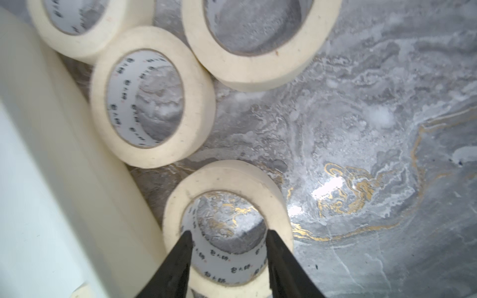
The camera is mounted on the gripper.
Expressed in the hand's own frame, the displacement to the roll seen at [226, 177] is 0.4 centimetres to the left, 0.5 centimetres up and 4.9 centimetres forward.
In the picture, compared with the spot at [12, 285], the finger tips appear higher.
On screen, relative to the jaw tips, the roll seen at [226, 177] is higher.
